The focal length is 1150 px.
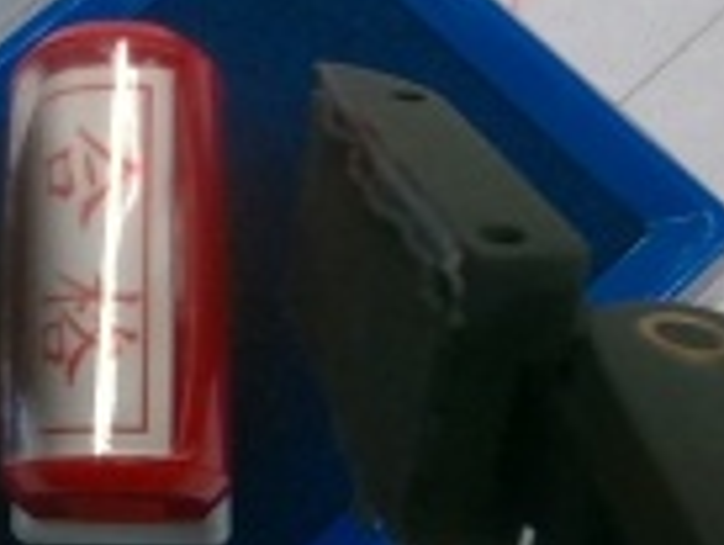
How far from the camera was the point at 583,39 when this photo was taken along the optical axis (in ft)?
0.591

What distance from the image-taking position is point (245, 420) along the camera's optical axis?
14.1 cm

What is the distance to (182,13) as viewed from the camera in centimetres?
15.6

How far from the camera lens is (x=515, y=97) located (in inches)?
6.25

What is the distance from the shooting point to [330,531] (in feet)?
0.457

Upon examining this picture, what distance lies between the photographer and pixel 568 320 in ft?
0.279

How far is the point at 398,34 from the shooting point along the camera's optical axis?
15.9 centimetres

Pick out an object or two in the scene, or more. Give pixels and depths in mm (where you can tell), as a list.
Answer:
- blue case (583, 177): 157 mm
- red stamp (118, 267)

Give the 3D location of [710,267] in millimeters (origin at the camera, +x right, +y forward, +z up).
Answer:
(41, 158, 1)

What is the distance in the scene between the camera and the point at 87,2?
15.0 cm
